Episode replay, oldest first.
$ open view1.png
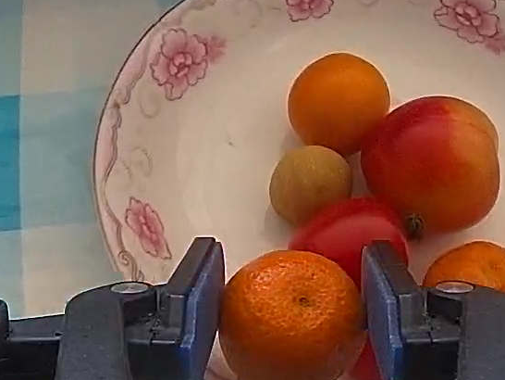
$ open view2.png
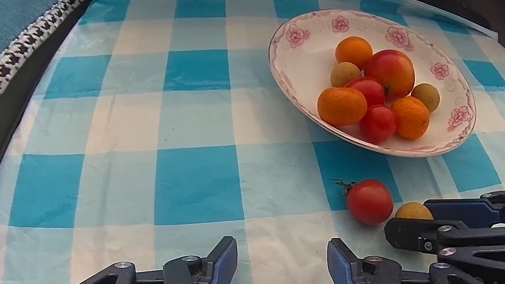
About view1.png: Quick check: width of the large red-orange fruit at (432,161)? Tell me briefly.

My estimate is 42 mm.

